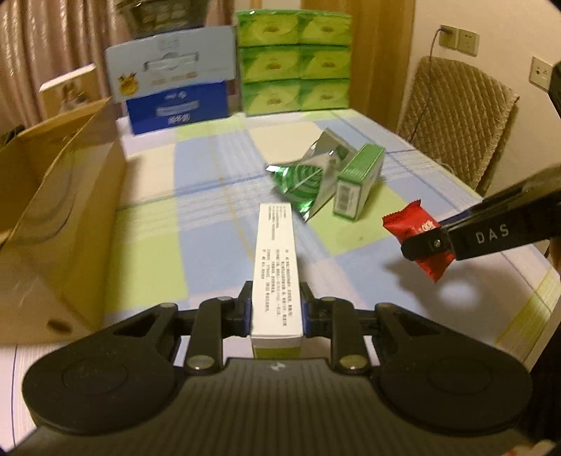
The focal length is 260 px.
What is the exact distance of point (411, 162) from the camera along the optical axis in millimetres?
415

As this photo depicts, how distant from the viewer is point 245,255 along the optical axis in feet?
0.845

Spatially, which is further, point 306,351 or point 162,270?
point 162,270

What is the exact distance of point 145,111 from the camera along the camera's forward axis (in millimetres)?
467

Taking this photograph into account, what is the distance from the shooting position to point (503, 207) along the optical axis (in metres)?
0.094

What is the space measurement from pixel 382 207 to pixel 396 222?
12.5cm

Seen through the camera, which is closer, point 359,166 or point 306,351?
point 306,351

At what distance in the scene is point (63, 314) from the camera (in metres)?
0.141

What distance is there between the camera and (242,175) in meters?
0.368

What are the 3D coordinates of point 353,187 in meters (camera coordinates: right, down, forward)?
(0.080, -0.039, 0.268)

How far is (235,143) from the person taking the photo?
1.460ft

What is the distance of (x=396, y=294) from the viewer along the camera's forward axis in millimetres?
221

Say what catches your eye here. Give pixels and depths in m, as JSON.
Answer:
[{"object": "open cardboard box", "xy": [70, 196], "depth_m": 0.174}, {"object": "white medicine box", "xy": [277, 267], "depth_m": 0.144}, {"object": "checked tablecloth", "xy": [210, 168], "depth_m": 0.381}]

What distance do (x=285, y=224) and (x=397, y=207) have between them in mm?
207

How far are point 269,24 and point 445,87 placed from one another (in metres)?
0.632

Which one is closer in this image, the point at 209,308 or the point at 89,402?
the point at 89,402

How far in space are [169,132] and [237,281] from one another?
400mm

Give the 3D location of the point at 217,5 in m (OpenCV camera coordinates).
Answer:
(-0.327, -1.168, 1.002)
